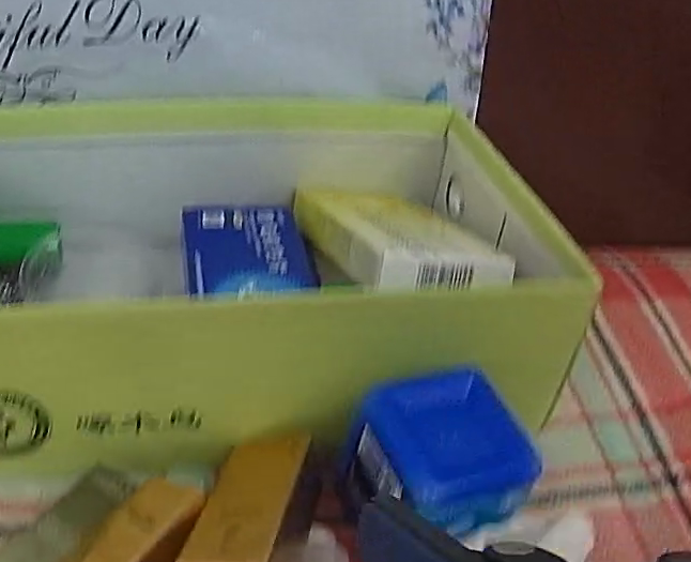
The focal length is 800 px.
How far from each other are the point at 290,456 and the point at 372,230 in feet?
0.379

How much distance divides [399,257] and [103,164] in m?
0.157

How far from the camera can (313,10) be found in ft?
1.213

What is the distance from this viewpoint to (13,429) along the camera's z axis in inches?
10.38

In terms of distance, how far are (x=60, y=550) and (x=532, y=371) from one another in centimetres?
19.2

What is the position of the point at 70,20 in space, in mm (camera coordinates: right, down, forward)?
(-122, -122, 337)

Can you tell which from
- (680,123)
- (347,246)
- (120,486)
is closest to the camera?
(120,486)

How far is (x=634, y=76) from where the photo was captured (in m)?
0.444

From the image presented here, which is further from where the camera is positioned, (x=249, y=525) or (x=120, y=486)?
(x=120, y=486)

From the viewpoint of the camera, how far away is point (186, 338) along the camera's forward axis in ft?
0.846

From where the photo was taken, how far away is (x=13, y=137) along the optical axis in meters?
0.353

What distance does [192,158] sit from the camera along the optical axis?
15.21 inches

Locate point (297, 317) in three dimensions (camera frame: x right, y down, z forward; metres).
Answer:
(-0.016, 0.012, 0.265)

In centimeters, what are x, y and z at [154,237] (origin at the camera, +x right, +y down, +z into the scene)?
(-9.9, -2.3, 40.4)

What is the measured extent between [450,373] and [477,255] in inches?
2.47

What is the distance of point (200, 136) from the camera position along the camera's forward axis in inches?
15.02

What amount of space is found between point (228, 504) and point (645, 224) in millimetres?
370

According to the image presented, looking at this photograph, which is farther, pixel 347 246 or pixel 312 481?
pixel 347 246

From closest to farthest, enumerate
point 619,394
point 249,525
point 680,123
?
point 249,525 < point 619,394 < point 680,123

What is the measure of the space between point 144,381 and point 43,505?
0.217ft

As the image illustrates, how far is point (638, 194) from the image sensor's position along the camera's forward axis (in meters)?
0.494

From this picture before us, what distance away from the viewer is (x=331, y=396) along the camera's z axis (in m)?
0.293

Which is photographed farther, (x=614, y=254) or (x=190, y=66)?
(x=614, y=254)
